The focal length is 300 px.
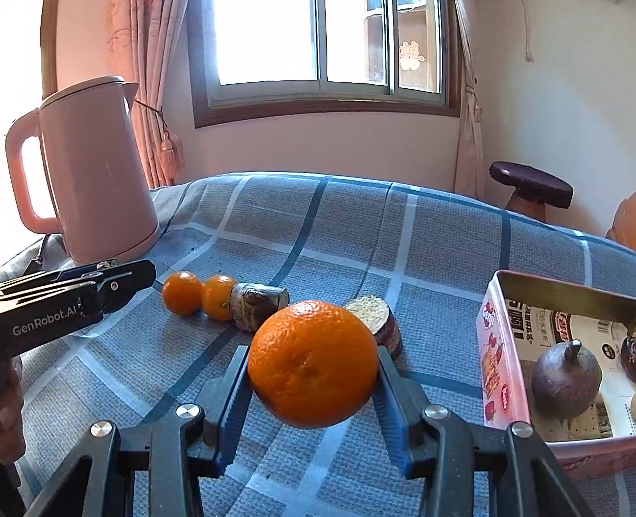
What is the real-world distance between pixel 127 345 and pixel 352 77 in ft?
5.34

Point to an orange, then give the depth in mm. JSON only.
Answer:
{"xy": [313, 362], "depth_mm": 88}

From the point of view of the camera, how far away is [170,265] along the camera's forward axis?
28.9 centimetres

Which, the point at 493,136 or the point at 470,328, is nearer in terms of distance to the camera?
the point at 470,328

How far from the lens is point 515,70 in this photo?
62.75 inches

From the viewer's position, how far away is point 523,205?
157.0cm

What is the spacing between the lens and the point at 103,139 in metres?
0.26

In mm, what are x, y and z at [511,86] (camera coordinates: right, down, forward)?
(1491, -1348, 1683)

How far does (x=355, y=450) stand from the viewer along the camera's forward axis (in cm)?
13.9

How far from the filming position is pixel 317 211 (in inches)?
12.97

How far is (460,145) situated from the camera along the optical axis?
6.520 ft

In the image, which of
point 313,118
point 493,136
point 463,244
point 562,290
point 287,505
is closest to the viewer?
point 287,505

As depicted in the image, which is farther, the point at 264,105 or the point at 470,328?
the point at 264,105

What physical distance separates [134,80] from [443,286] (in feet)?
3.27

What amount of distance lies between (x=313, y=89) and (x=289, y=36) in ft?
0.97

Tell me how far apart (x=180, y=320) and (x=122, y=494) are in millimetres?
198

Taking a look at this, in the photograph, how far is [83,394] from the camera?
5.95 inches

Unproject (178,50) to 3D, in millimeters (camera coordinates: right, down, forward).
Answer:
(-475, -736, 782)
